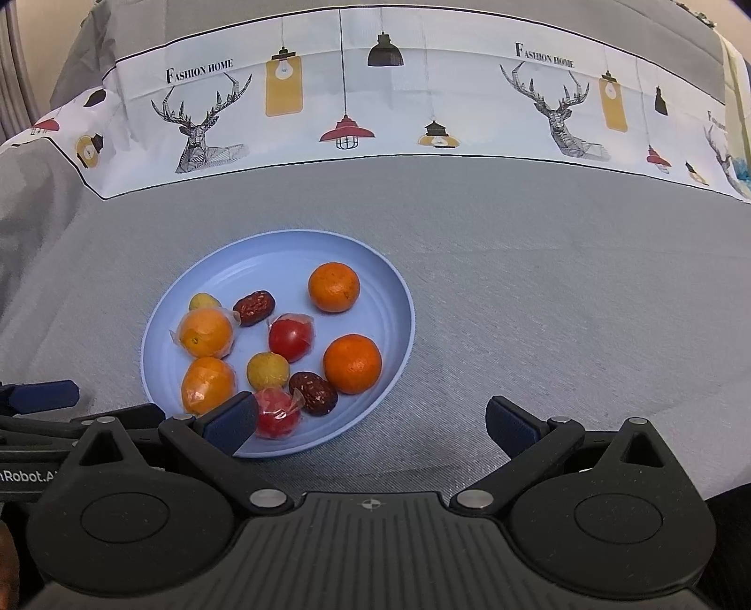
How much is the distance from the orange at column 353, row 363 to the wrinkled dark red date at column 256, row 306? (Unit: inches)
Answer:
3.7 inches.
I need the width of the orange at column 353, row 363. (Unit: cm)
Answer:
3.6 centimeters.
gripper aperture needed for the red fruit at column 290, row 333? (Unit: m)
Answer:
0.030 meters.
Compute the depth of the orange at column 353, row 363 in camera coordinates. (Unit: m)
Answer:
0.209 meters.
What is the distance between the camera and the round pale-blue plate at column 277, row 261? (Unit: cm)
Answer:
29.9 centimeters.
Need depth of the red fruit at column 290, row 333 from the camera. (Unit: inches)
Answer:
8.9 inches.
